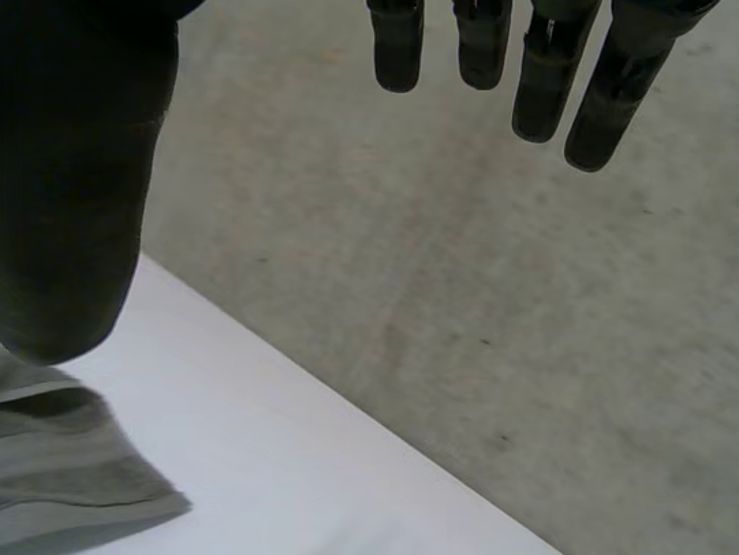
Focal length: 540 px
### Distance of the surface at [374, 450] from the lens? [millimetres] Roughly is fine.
From the lens, the surface at [374, 450] is about 649 mm away.

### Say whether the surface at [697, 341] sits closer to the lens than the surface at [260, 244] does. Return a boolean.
True

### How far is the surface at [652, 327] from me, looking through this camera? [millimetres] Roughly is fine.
Relative to the camera, the surface at [652, 327] sits at a depth of 590 mm.

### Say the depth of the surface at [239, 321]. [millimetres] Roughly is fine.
From the viewpoint of this photo, the surface at [239, 321] is 815 mm away.

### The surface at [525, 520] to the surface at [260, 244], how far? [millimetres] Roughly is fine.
The surface at [525, 520] and the surface at [260, 244] are 517 mm apart.

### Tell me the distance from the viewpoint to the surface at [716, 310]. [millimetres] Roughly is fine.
The surface at [716, 310] appears at a camera distance of 565 mm.

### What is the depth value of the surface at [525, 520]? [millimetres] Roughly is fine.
The distance from the camera to the surface at [525, 520] is 637 mm.

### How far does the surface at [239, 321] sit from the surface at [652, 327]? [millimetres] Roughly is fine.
The Euclidean distance from the surface at [652, 327] to the surface at [239, 321] measures 557 mm.

